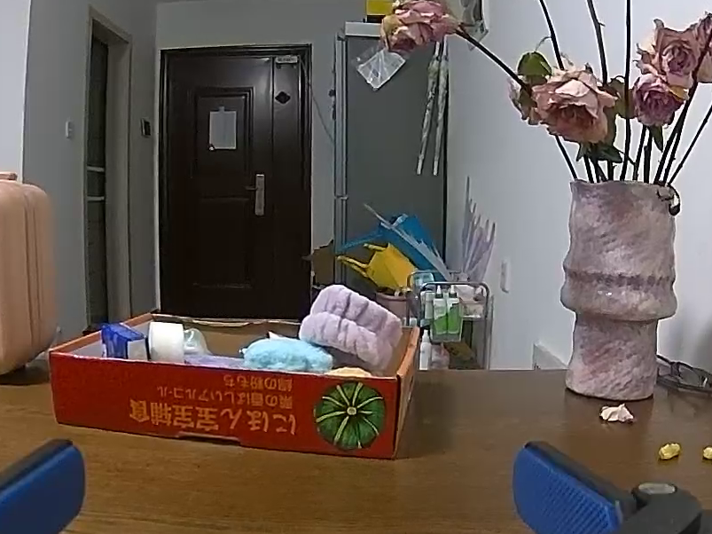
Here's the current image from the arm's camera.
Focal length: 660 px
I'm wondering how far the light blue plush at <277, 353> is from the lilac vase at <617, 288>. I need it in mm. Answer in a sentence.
I'd say 370mm.
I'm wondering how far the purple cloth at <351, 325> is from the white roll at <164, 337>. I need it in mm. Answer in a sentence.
I'd say 177mm.
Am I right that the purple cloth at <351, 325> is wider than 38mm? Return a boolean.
true
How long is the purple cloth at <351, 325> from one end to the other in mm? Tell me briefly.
Maybe 91mm.
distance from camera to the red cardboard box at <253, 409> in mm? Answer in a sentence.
I'd estimate 553mm.
